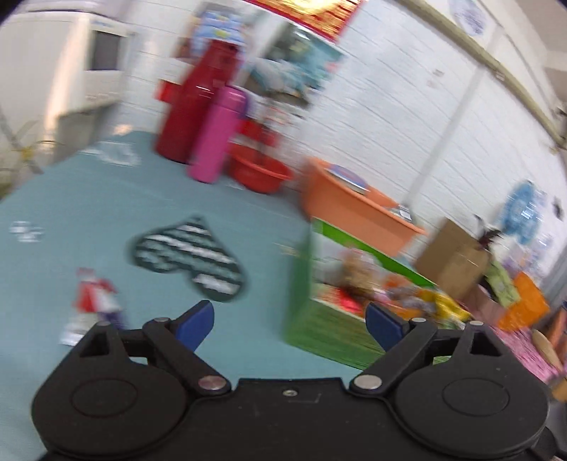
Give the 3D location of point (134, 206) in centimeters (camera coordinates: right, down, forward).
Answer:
(-21.9, -5.1, 32.3)

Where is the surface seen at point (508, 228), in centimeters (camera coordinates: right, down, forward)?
(108.2, -7.1, 97.9)

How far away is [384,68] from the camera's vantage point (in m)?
0.590

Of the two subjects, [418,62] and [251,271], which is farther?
[418,62]

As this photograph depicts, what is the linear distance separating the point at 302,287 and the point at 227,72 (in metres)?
0.468

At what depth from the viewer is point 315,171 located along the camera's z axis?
22.56 inches

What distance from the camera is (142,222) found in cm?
30.7

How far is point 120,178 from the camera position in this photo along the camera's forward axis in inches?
14.14

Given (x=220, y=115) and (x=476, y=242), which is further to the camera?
(x=476, y=242)

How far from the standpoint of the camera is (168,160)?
0.509 metres

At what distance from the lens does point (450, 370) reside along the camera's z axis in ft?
0.184

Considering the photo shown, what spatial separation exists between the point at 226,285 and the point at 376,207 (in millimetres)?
347

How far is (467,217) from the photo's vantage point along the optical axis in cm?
90.2

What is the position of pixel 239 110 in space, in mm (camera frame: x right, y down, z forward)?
(-95, -243, 436)

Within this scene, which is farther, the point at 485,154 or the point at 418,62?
the point at 485,154

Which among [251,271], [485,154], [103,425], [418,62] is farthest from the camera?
[485,154]

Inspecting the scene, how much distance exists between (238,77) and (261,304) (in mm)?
549

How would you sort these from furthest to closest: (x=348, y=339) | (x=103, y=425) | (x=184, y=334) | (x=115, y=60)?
(x=115, y=60), (x=348, y=339), (x=184, y=334), (x=103, y=425)

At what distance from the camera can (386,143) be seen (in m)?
0.716

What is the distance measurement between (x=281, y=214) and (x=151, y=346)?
1.595 ft

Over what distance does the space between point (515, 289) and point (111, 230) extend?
51.38 inches

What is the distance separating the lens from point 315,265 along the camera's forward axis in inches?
11.29

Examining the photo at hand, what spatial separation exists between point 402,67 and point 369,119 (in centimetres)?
19.9
